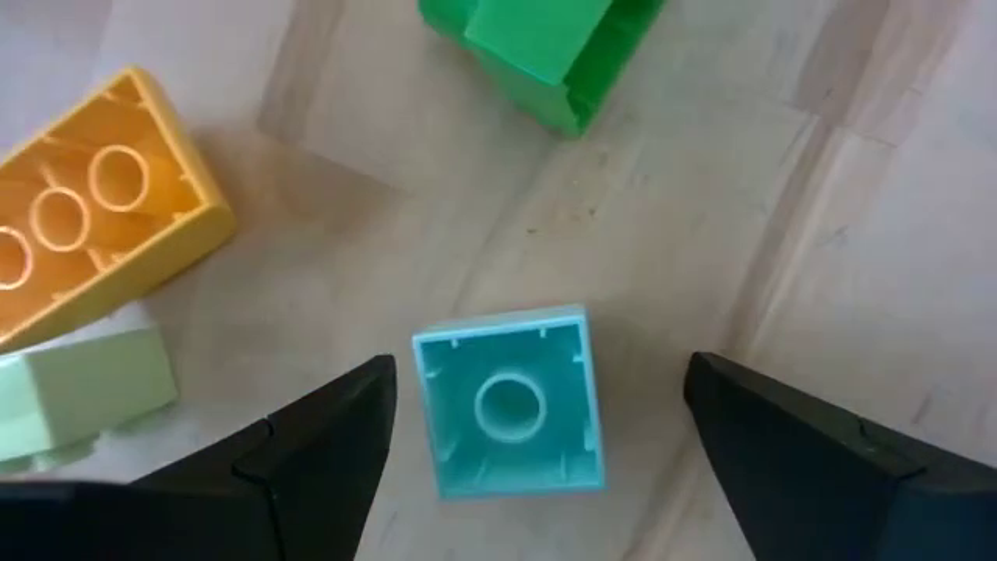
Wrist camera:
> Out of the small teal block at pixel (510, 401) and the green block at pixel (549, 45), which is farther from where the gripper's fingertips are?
The green block
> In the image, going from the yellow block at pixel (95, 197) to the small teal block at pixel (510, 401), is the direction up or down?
Down
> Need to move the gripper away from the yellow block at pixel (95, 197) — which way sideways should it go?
Right
